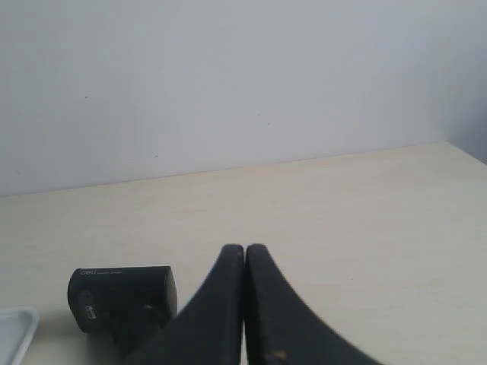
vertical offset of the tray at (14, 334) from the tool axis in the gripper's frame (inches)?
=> 8.8 down
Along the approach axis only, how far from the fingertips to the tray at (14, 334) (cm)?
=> 20.6
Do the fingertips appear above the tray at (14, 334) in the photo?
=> yes
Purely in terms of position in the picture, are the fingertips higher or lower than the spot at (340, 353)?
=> higher
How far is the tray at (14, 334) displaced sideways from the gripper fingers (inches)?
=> 9.2 left
